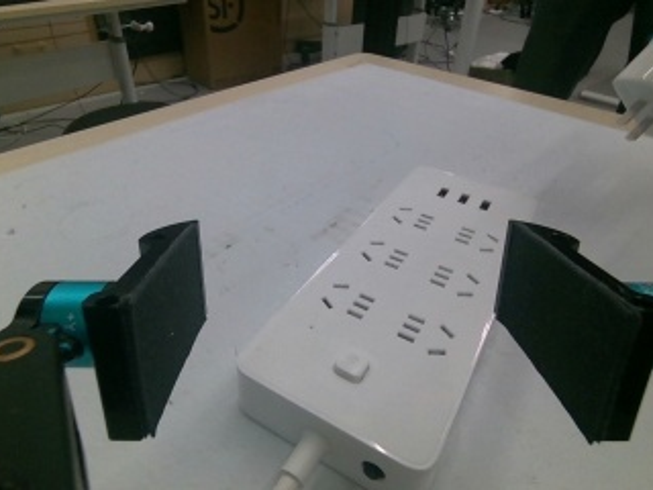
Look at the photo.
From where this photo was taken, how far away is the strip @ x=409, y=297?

21.8 cm

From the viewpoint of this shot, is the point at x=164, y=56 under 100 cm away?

nope

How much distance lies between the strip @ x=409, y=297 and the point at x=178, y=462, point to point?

12.5 cm

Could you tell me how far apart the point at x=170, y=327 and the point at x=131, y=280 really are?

1.4 cm

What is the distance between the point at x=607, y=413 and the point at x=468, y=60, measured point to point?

241.4 cm

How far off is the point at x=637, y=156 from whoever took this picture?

43.2 cm

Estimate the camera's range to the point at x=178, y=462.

17.7 cm

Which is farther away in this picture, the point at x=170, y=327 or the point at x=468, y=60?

the point at x=468, y=60

